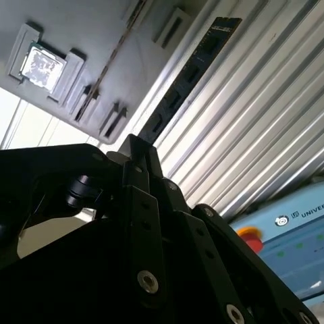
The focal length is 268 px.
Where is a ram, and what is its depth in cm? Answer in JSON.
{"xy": [190, 75], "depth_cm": 14.1}
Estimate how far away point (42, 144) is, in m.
0.326
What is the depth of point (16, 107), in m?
0.302
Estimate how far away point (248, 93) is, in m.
0.296
